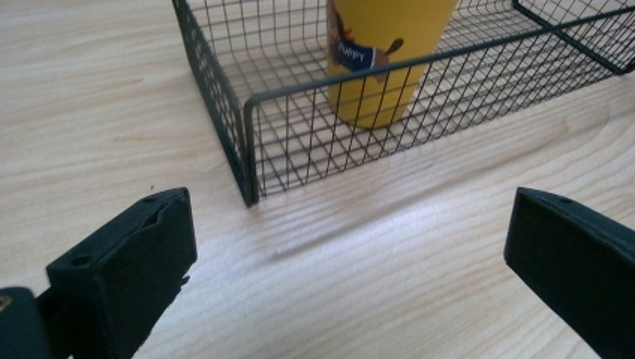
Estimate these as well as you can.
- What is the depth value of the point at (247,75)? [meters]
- 0.258 meters
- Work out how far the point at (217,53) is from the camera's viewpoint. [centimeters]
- 27.2 centimeters
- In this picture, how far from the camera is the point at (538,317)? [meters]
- 0.170 meters
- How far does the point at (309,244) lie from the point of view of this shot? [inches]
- 7.2 inches
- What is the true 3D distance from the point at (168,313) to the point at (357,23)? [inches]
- 6.9 inches
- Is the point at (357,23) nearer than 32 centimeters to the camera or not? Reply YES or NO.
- YES
